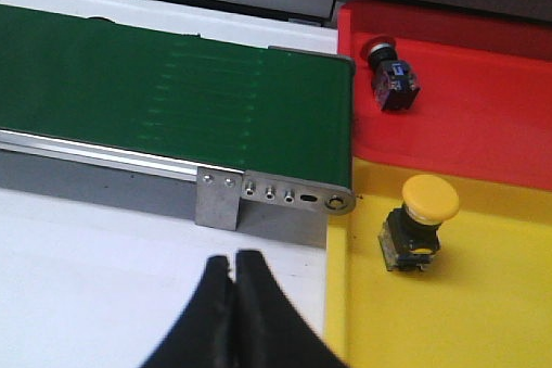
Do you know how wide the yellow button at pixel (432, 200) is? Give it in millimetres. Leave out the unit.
35
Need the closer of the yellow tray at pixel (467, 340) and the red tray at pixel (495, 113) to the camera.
yellow tray
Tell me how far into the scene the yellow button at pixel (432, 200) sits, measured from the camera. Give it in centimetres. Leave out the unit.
35.8
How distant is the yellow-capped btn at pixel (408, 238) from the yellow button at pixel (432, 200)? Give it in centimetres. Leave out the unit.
3.8
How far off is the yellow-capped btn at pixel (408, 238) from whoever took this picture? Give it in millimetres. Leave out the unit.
380
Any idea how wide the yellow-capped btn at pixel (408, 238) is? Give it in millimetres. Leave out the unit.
38
